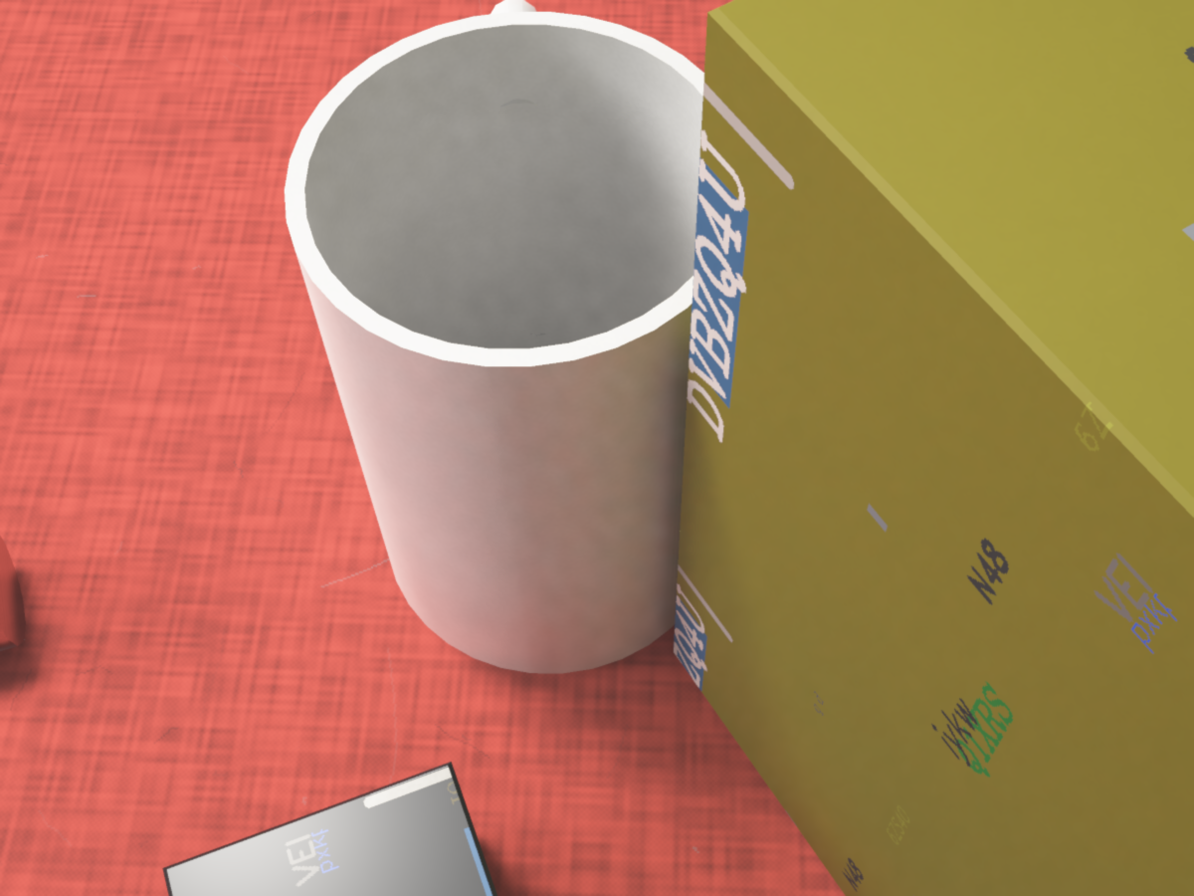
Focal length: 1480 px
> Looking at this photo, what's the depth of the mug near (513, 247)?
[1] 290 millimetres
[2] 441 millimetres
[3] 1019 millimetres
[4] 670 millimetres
1
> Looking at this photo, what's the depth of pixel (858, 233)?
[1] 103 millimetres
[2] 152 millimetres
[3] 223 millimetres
2
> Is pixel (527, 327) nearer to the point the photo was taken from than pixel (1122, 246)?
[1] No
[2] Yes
1
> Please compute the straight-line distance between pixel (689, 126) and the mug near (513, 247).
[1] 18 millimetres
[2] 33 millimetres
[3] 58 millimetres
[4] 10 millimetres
3
